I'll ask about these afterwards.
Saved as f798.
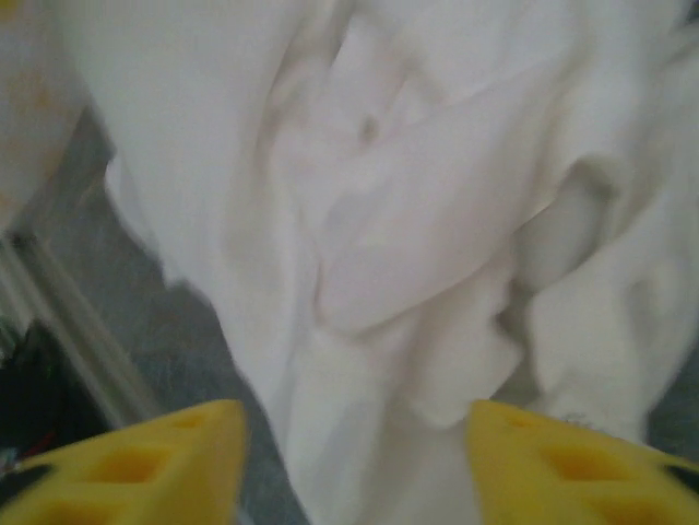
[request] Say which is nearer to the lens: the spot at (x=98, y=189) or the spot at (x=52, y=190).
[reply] The spot at (x=98, y=189)
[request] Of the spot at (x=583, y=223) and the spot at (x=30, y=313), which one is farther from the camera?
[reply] The spot at (x=30, y=313)
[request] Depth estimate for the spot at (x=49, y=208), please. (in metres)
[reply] 0.484 m
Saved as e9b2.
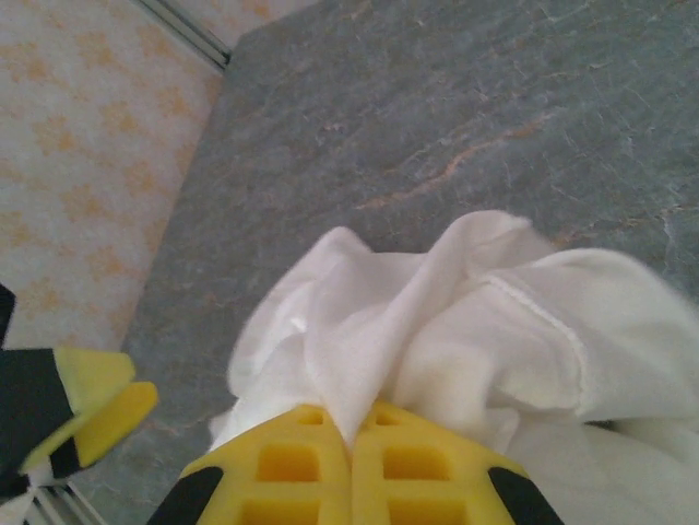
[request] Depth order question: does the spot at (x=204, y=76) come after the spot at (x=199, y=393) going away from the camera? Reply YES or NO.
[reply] YES
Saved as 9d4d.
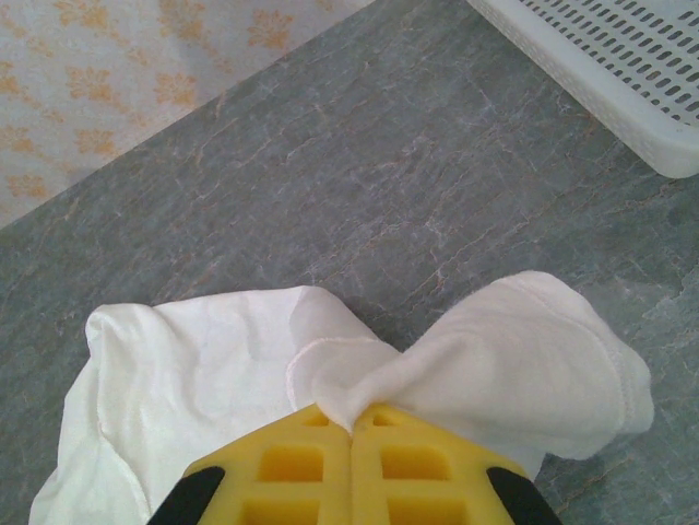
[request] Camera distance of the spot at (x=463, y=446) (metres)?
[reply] 0.069 m
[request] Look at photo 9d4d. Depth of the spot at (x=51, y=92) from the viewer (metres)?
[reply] 0.499 m
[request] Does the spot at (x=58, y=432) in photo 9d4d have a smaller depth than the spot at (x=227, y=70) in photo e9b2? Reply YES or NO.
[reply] YES
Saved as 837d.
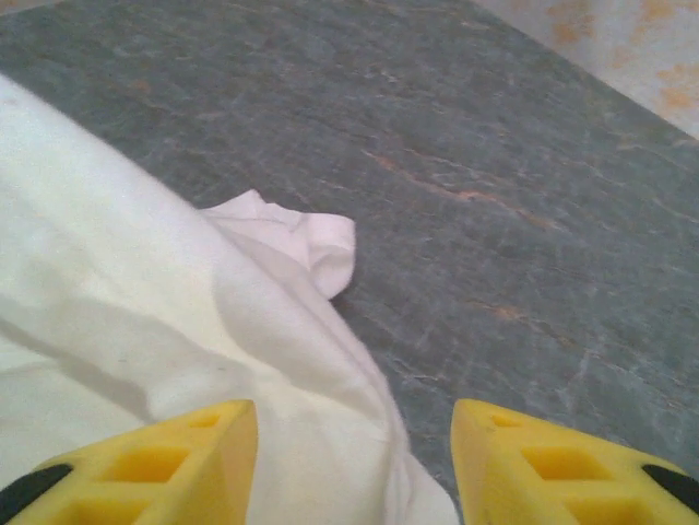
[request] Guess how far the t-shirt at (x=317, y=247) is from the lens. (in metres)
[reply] 0.264 m
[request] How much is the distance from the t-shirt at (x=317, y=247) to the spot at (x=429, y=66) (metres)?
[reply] 0.308 m
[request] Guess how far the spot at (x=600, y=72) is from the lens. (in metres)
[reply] 0.492 m
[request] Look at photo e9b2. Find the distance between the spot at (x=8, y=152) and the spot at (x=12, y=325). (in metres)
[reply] 0.226 m
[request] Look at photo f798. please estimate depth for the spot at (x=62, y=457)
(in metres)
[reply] 0.066 m
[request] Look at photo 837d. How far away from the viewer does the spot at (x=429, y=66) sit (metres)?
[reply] 0.468 m
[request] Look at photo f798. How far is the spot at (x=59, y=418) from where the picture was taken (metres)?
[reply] 0.342 m
